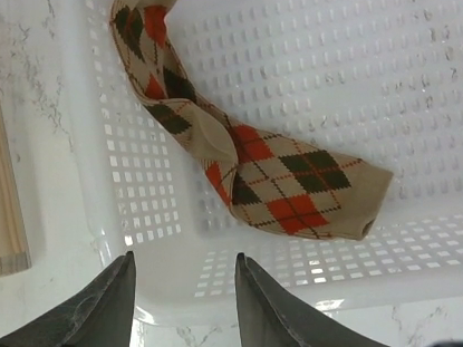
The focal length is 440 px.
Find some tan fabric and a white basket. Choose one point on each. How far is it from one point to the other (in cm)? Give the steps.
Tan fabric: at (286, 186), depth ≈ 33.4 cm
White basket: at (393, 52), depth ≈ 32.6 cm
Difference in the image plane ≈ 12.8 cm
Depth difference = 33.4 - 32.6 = 0.8 cm
Total distance = sqrt(difference in the image plane^2 + depth difference^2) = sqrt(12.8^2 + 0.8^2) = 12.8 cm
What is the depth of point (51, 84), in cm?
38.5
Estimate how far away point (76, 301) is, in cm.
10.4
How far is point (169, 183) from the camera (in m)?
0.340
